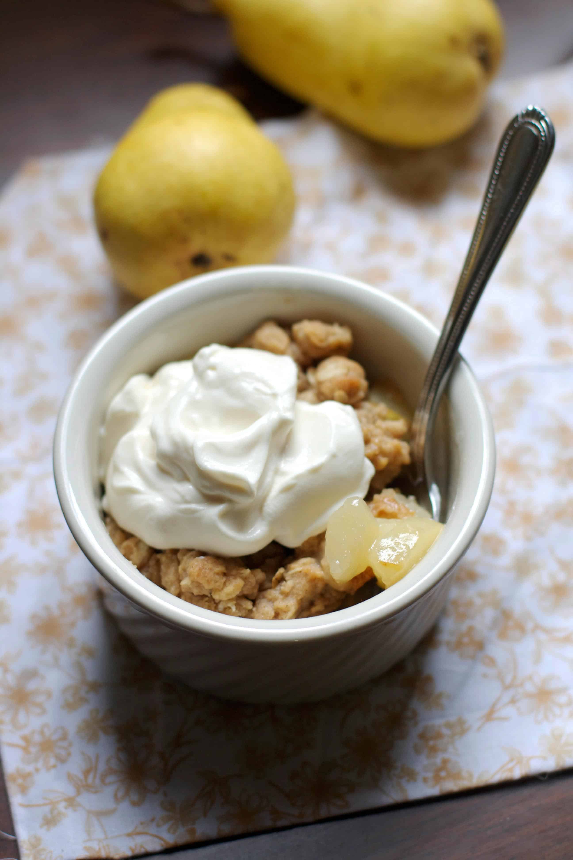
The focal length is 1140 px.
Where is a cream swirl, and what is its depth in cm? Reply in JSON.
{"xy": [227, 455], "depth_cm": 23.9}
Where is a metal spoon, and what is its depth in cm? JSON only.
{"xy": [476, 274], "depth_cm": 24.8}
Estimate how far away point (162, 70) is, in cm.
38.1
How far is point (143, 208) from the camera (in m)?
0.302
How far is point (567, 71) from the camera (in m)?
0.372
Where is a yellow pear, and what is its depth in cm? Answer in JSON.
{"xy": [191, 197], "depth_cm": 30.1}
